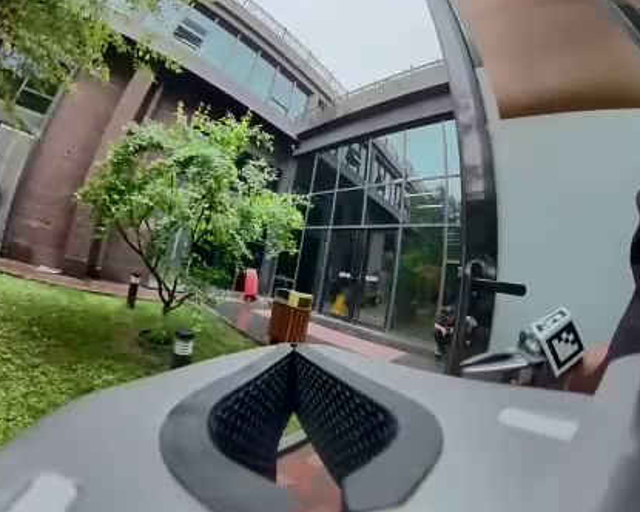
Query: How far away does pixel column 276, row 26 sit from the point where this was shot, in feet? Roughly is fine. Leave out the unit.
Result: 20
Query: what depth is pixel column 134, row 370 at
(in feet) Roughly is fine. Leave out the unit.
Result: 5
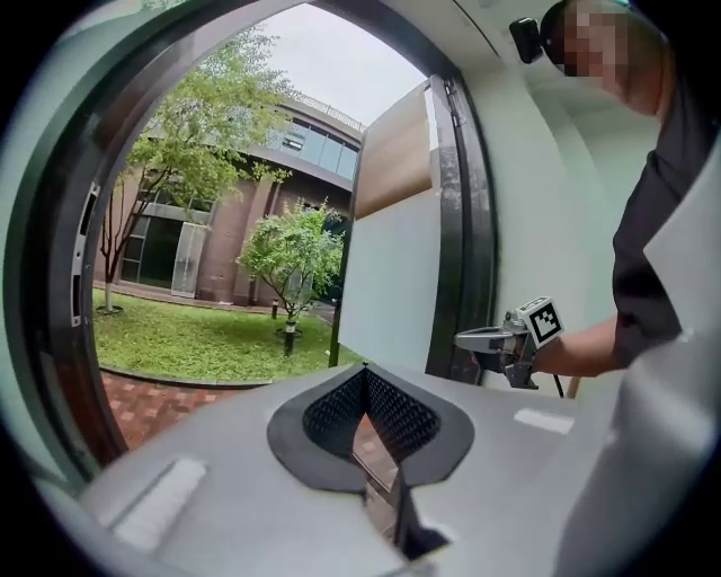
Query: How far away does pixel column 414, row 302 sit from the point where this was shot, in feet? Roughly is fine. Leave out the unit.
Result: 2
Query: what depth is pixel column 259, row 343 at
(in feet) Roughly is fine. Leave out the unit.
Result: 8
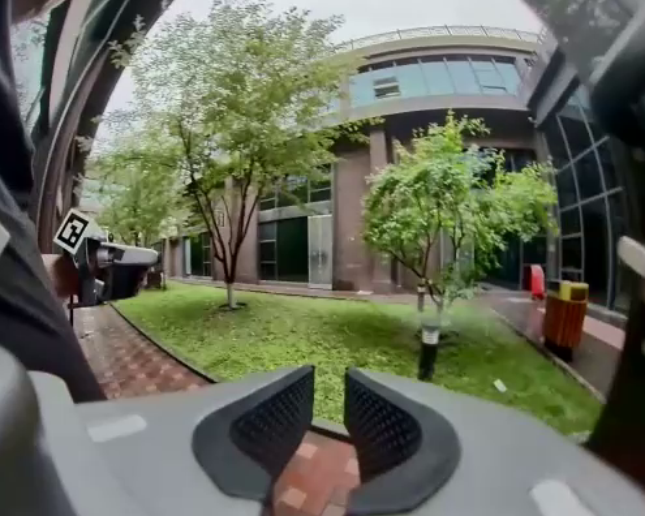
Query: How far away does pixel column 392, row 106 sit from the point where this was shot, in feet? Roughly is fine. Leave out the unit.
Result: 17
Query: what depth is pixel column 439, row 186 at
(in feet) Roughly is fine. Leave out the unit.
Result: 6
